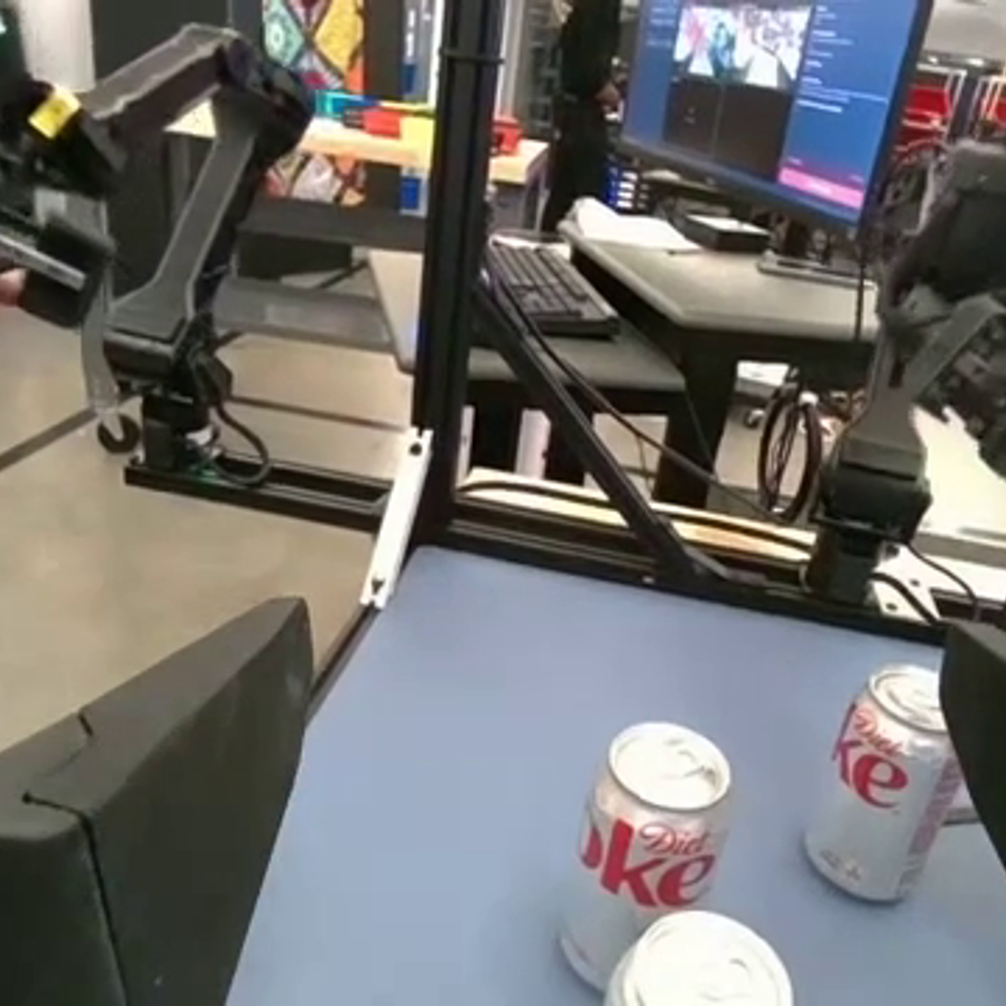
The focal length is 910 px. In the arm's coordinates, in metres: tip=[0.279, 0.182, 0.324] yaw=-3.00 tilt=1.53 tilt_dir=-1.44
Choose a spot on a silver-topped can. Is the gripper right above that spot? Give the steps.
Silver-topped can: pixel (702, 959)
Spot straight below the gripper: below the picture
Offset right in the picture ≈ 0.057 m
Offset up in the picture ≈ 0.132 m
Picture right, in the arm's axes = (cos(yaw), sin(yaw)) = (cos(-3.00), sin(-3.00)) = (-0.990, -0.141)
Picture up, in the arm's axes = (-sin(yaw), cos(yaw)) = (0.141, -0.990)
Move = offset right × picture right + offset up × picture up = 0.057 × (-0.990, -0.141) + 0.132 × (0.141, -0.990) = (-0.038, -0.139) m
Goal = tip + move = (0.279, 0.182) + (-0.038, -0.139) = (0.241, 0.043) m
Distance to move = √((-0.038)² + (-0.139)²) = 0.144 m
Lined up (within 0.02 m)? 0.144 ≥ 0.02, so no
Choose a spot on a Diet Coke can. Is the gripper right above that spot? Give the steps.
Diet Coke can: pixel (652, 825)
Spot straight below the gripper: below the picture
Offset right in the picture ≈ 0.047 m
Offset up in the picture ≈ 0.205 m
Picture right, in the arm's axes = (cos(yaw), sin(yaw)) = (cos(-3.00), sin(-3.00)) = (-0.990, -0.141)
Picture up, in the arm's axes = (-sin(yaw), cos(yaw)) = (0.141, -0.990)
Move = offset right × picture right + offset up × picture up = 0.047 × (-0.990, -0.141) + 0.205 × (0.141, -0.990) = (-0.018, -0.210) m
Goal = tip + move = (0.279, 0.182) + (-0.018, -0.210) = (0.261, -0.028) m
Distance to move = √((-0.018)² + (-0.210)²) = 0.211 m
Lined up (within 0.02 m)? 0.211 ≥ 0.02, so no
